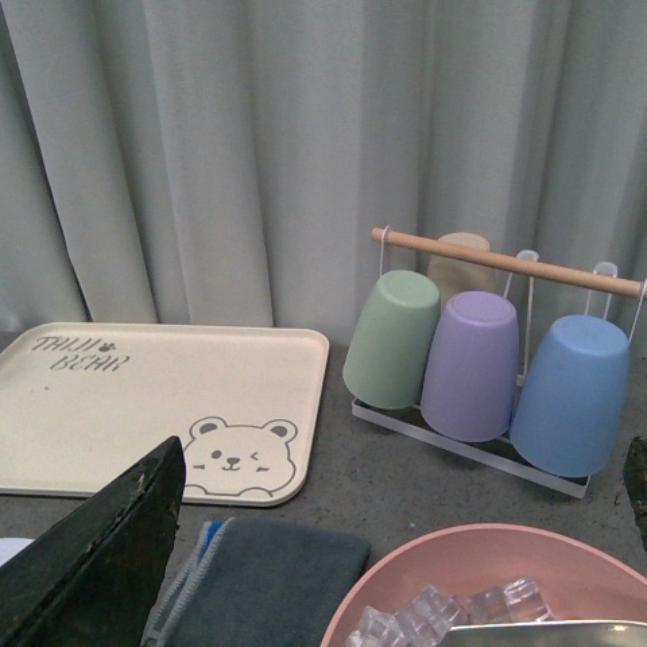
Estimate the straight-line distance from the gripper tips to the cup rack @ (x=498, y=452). About 405 mm.
